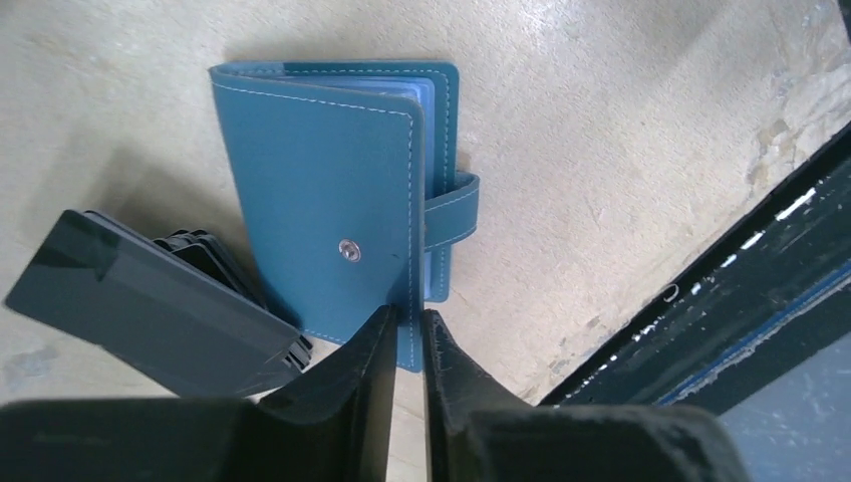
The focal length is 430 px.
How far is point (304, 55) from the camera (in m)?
0.141
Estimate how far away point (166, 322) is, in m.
0.161
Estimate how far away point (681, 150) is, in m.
0.177
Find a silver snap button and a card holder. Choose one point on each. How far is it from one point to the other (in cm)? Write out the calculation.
Silver snap button: pixel (349, 250), depth ≈ 14.0 cm
Card holder: pixel (358, 201), depth ≈ 12.8 cm
Offset across the image ≈ 1.6 cm
Depth offset = 14.0 - 12.8 = 1.2 cm
Distance = √(offset across the image² + depth offset²) = √(1.6² + 1.2²) = 2.0 cm
